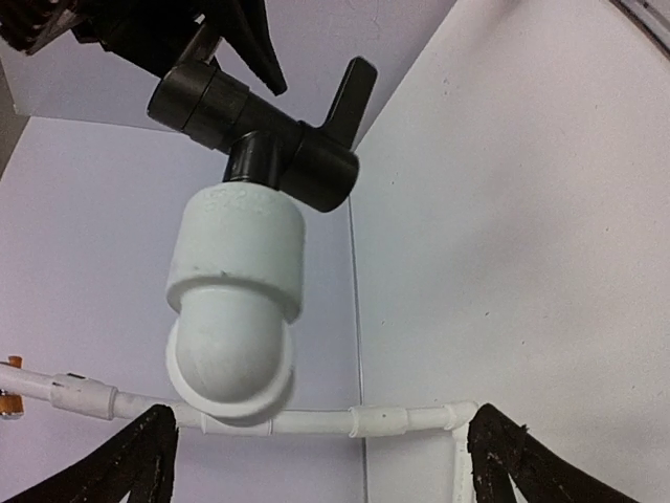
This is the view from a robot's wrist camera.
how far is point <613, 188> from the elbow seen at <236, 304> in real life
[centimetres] 35.1cm.
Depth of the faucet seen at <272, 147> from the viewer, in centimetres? 11.8cm.
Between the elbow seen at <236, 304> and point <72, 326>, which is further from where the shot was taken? Point <72, 326>.
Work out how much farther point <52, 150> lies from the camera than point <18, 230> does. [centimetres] 10.3cm.
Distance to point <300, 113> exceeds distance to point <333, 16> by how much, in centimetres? 23.7cm.
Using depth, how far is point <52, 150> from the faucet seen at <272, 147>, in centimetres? 91.8cm.
